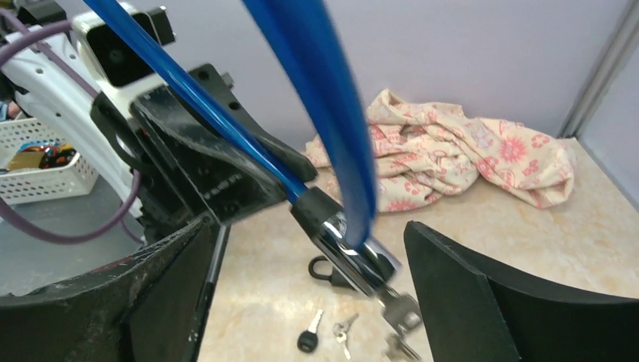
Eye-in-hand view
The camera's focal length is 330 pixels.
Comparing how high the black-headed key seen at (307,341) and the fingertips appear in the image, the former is lower.
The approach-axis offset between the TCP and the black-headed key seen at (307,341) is 40 mm.
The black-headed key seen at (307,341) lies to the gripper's left.
